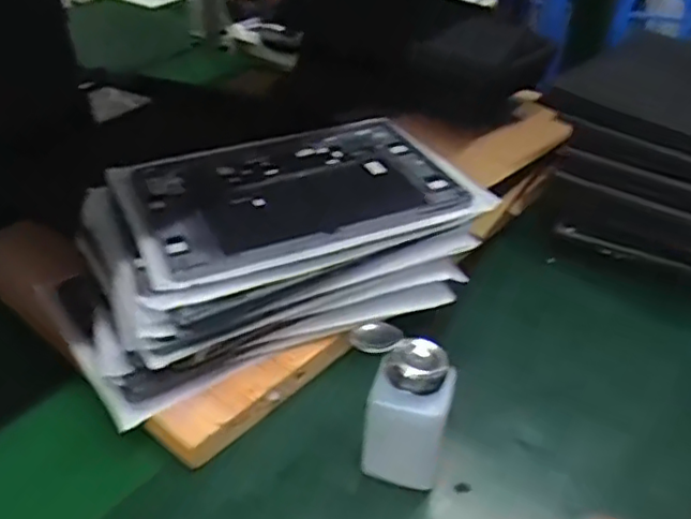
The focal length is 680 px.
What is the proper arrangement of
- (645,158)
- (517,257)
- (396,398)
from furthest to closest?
1. (517,257)
2. (645,158)
3. (396,398)

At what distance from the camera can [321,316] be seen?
1.786 ft

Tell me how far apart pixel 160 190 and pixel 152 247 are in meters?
0.086

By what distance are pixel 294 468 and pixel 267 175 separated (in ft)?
0.839

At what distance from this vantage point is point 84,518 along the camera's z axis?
0.517 m

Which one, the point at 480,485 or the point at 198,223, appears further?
the point at 198,223

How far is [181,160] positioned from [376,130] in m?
0.191

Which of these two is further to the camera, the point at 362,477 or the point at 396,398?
the point at 362,477

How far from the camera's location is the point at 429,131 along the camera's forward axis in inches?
31.82

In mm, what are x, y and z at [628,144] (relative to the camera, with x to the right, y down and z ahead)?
(260, -106, 625)

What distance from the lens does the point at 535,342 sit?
3.094 ft

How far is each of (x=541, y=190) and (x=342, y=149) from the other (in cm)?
20.5

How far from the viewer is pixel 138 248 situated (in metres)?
0.520

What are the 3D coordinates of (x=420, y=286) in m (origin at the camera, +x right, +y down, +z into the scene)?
(0.063, 0.023, 0.567)

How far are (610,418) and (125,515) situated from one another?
766 millimetres

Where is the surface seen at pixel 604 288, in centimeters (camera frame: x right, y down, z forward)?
(31.3, 3.6, 81.9)

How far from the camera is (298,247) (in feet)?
1.688

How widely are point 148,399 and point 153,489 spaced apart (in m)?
0.074

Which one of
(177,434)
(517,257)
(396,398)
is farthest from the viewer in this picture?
(517,257)

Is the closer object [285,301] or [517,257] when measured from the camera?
[285,301]

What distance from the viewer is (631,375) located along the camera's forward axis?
969 mm

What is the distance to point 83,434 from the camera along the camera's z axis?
522 mm

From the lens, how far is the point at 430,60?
699 mm
